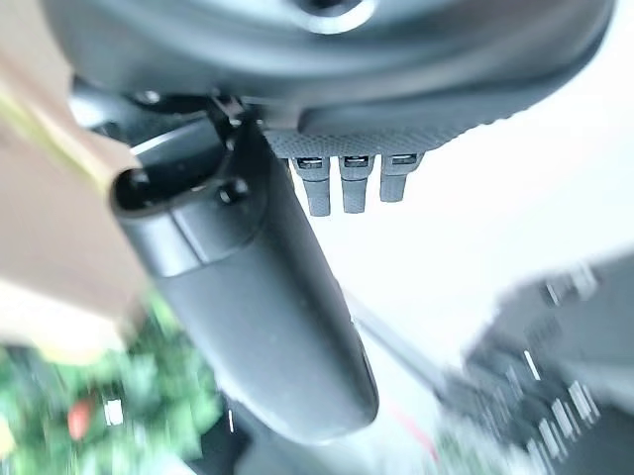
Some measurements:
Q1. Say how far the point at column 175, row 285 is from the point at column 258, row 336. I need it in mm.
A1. 23 millimeters.

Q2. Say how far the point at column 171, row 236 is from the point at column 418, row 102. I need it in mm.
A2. 57 millimeters.

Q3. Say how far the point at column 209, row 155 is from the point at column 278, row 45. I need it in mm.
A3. 26 millimeters.

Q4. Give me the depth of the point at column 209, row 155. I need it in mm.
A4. 62 millimeters.

